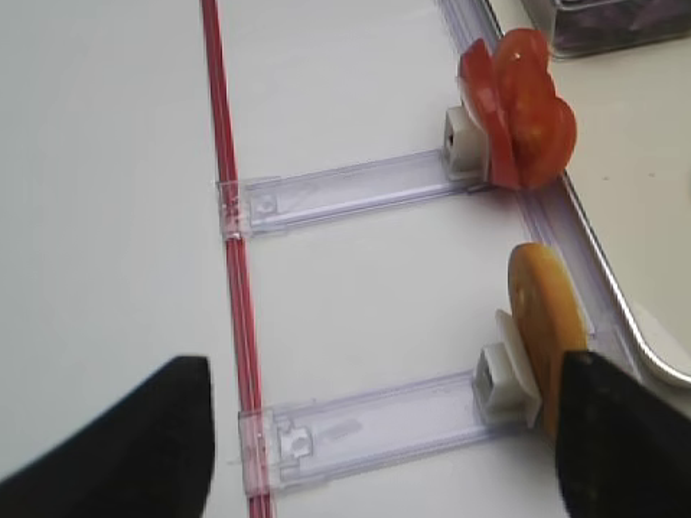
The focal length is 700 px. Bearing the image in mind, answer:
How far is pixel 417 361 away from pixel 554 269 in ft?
0.352

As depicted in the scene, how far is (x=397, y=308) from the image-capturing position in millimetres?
368

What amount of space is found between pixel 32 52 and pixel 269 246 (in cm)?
23.9

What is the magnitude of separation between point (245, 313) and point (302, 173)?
9.5 cm

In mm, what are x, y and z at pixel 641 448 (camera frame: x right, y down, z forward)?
(36, 23, 86)

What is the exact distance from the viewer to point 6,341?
37.9cm

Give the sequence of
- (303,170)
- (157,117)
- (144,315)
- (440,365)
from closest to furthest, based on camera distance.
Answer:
(440,365) < (144,315) < (303,170) < (157,117)

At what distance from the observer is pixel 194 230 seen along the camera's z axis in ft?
1.328

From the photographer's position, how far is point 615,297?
339 mm

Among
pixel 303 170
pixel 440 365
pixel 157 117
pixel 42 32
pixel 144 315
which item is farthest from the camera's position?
pixel 42 32

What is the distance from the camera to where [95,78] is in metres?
0.476

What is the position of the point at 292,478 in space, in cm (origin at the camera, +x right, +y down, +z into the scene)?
(-2.4, 10.0, 32.8)

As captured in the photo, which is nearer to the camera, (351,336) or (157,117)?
(351,336)

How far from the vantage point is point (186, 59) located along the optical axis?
0.479m

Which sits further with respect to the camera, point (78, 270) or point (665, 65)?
point (665, 65)

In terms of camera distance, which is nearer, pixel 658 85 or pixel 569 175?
pixel 569 175

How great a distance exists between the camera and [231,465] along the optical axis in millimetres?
333

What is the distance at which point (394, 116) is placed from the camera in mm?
437

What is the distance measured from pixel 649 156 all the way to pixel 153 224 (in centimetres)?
28.8

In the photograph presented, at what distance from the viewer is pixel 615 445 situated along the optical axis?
0.093m

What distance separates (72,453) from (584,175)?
1.191 feet

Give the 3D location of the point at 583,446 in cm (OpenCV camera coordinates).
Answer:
(3.6, 2.8, 10.5)

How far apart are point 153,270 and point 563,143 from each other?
228 mm
